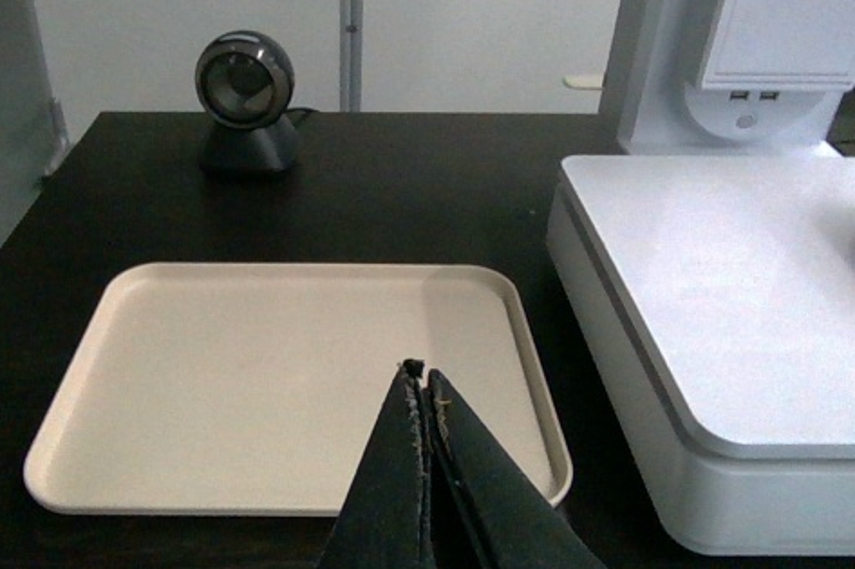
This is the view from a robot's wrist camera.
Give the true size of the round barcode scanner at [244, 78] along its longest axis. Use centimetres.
It measures roughly 13.3 cm.
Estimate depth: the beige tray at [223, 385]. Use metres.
Roughly 0.476 m.
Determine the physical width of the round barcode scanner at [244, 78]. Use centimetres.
About 8.1 cm across.
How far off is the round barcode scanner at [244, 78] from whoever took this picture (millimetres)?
678 mm, roughly.
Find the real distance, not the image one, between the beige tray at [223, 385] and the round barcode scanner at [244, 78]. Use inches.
About 12.5 in, straight-line.
